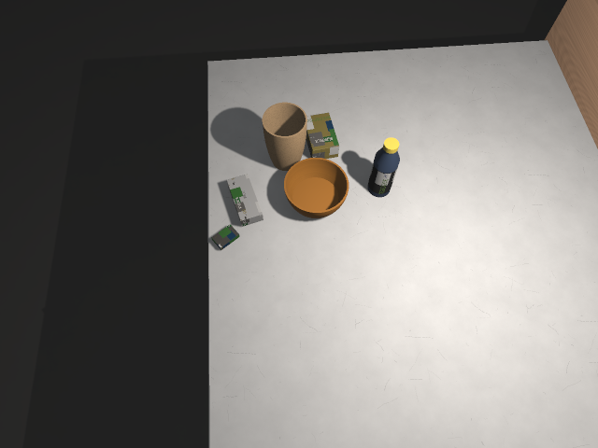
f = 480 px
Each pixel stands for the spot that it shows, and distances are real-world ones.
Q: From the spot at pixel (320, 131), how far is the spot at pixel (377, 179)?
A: 0.191 m
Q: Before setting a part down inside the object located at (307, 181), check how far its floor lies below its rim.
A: 0.052 m
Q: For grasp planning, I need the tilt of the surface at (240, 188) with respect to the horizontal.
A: 0°
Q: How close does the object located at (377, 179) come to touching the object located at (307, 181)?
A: 0.051 m
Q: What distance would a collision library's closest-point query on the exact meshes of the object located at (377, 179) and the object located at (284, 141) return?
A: 0.154 m
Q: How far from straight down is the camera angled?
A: 27°
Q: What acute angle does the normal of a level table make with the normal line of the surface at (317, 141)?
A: 0°
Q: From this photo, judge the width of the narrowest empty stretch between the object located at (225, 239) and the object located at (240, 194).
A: 0.018 m
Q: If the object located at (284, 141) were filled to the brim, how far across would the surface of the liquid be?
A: 0.087 m
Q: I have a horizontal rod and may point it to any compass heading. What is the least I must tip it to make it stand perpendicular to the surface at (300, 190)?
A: 89°
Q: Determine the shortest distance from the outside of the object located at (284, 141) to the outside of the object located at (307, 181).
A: 0.012 m
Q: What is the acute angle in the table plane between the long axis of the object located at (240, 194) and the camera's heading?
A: 20°
